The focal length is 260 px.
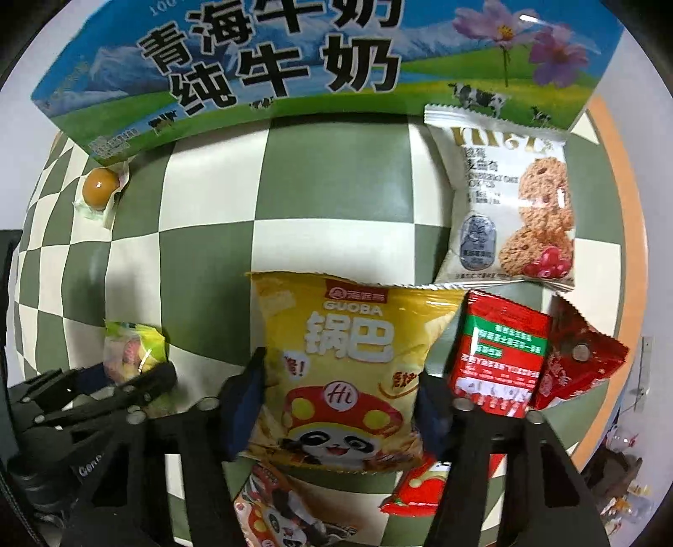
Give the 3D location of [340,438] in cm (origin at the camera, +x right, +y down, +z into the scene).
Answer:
(0.2, 5.9, 8.8)

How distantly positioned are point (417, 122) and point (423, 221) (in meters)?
0.056

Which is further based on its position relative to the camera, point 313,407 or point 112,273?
point 112,273

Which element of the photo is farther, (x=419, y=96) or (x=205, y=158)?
(x=205, y=158)

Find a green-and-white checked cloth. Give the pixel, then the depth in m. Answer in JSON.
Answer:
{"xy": [328, 176], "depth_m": 0.113}

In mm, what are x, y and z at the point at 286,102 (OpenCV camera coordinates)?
(-24, -92, 106)

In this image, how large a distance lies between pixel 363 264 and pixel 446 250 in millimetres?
38

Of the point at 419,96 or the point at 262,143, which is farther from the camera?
the point at 262,143

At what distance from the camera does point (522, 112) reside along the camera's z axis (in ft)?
0.280

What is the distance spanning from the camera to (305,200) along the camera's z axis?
113mm

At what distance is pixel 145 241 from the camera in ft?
0.416

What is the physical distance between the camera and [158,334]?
12.1 cm

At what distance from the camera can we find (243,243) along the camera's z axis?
0.116 m

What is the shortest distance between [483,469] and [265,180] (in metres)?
0.140

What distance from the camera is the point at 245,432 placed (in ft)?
0.251

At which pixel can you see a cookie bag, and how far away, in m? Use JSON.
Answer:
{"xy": [509, 206], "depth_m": 0.094}

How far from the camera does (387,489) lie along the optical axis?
112 mm

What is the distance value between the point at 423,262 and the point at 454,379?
2.16 inches

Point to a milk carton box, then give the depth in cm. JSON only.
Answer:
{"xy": [295, 63], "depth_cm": 8.1}

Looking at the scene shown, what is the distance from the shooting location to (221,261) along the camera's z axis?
11.7 cm
